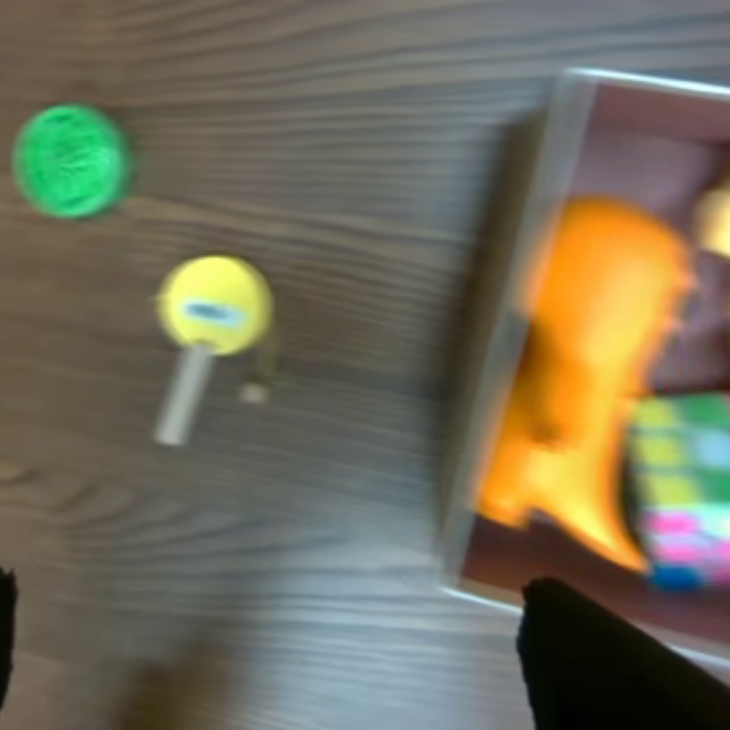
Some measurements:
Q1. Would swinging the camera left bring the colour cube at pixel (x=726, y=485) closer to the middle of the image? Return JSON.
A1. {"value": "no"}

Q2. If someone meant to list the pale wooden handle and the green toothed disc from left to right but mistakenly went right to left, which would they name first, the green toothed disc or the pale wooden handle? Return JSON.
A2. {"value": "the pale wooden handle"}

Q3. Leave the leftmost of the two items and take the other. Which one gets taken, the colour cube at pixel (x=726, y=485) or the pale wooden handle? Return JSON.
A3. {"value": "the colour cube"}

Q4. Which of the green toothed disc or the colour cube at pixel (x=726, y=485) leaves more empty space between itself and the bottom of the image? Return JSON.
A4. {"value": "the green toothed disc"}

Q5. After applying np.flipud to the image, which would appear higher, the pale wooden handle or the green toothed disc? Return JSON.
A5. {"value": "the pale wooden handle"}

